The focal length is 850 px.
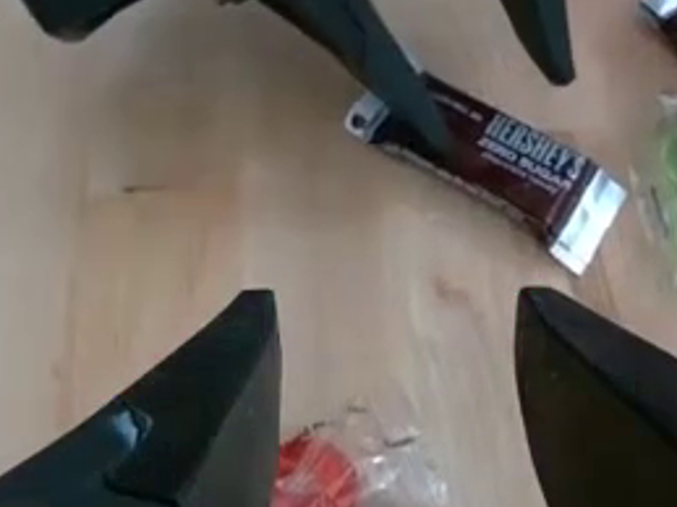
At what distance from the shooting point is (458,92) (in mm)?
245

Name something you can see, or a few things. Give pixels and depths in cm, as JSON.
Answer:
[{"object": "red sweet", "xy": [322, 487], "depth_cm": 20.1}]

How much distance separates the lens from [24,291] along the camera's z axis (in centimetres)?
22.5

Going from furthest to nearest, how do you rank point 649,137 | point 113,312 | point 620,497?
1. point 649,137
2. point 113,312
3. point 620,497

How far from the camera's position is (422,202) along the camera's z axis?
0.239m

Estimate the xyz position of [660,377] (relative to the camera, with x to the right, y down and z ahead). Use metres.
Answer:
(0.030, 0.012, 0.081)

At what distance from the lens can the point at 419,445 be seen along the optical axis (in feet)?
0.693

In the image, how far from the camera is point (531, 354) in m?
0.100

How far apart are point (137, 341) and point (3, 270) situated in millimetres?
42

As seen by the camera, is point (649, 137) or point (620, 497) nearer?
point (620, 497)

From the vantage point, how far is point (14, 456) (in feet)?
0.684

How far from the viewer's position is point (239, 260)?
23.0 centimetres

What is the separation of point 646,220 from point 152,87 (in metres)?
0.148

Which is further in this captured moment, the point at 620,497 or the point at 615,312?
the point at 615,312

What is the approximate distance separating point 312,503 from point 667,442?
0.138 meters

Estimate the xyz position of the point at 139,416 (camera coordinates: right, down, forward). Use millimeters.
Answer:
(-17, 13, 72)

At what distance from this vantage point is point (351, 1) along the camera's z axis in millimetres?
208

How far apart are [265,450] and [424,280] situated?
0.460ft
